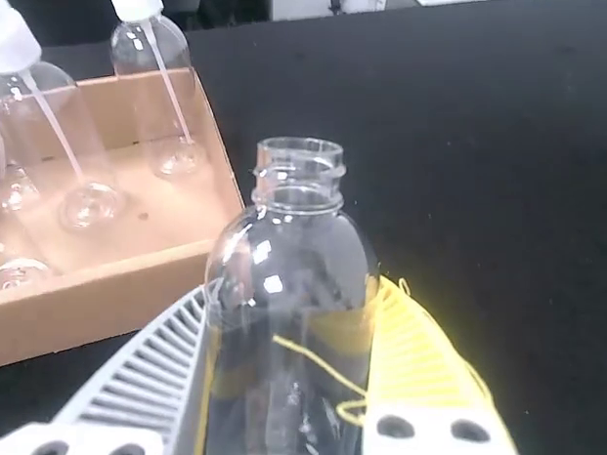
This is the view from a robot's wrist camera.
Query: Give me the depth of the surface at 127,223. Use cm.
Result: ~27.7 cm
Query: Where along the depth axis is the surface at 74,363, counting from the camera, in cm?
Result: ~21.8 cm
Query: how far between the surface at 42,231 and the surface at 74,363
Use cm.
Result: ~9.5 cm
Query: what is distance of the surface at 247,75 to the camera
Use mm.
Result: ~397 mm
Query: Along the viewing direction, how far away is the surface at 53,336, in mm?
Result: ~197 mm
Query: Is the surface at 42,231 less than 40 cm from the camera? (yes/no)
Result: yes
